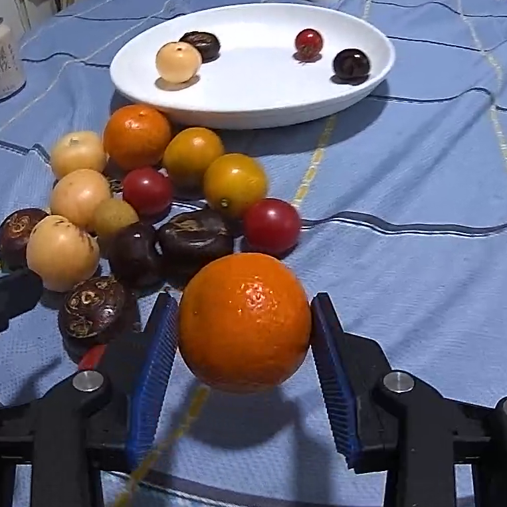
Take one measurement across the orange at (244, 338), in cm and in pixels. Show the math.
Real size ≈ 4.2 cm
Endpoints: (244, 252), (244, 392)
Apparent size = 392 − 252 = 140 px
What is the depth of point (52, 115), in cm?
35.7
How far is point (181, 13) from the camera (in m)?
0.554
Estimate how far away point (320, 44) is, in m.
0.370
